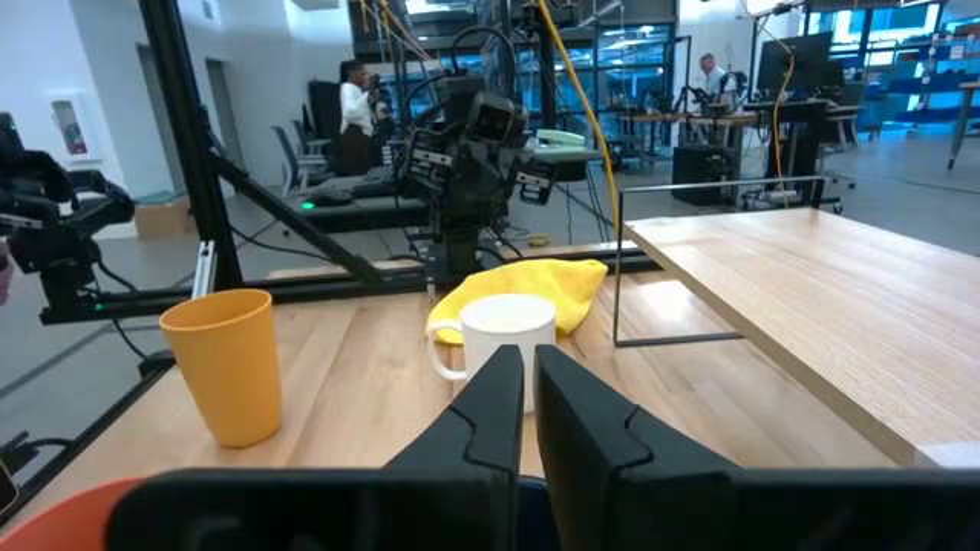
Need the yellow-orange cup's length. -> roughly 13.4 centimetres
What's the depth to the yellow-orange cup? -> roughly 38.3 centimetres
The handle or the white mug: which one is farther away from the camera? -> the handle
